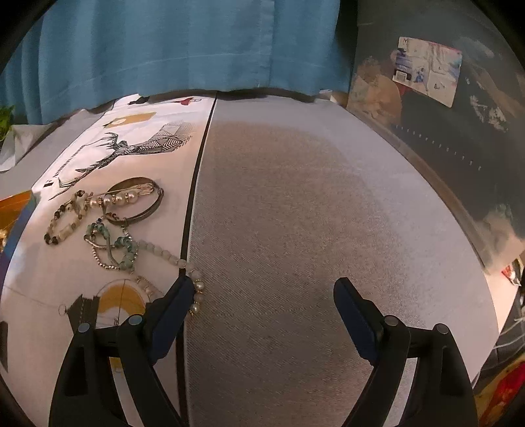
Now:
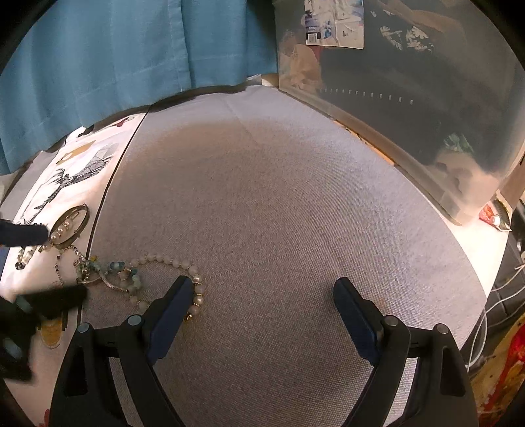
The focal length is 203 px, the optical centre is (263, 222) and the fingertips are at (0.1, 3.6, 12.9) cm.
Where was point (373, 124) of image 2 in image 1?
[441, 174]
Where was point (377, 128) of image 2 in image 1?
[443, 179]
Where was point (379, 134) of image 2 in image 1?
[443, 184]
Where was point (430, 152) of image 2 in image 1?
[482, 212]
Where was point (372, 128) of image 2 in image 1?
[439, 177]
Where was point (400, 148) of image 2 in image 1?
[459, 201]
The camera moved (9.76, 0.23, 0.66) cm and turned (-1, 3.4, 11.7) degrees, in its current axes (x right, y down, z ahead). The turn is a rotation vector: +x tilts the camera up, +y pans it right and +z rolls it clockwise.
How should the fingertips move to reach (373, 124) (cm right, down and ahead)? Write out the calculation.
In image 1: (441, 174)
Lens distortion: too large to triangulate
Depth ≈ 23.9 cm
Right of the camera ≈ 16.2 cm
Down from the camera ≈ -14.3 cm
From the fingertips = (right, down, depth) - fingertips = (16.2, -14.3, 23.9) - (0.1, 3.6, 12.9) = (16.1, -17.9, 11.0) cm
Would the fingertips close on that exact spot? no
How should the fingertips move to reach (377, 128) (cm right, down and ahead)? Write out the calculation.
In image 1: (443, 179)
Lens distortion: too large to triangulate
Depth ≈ 23.6 cm
Right of the camera ≈ 16.5 cm
Down from the camera ≈ -13.5 cm
From the fingertips = (right, down, depth) - fingertips = (16.5, -13.5, 23.6) - (0.1, 3.6, 12.9) = (16.4, -17.1, 10.7) cm
Would the fingertips close on that exact spot? no
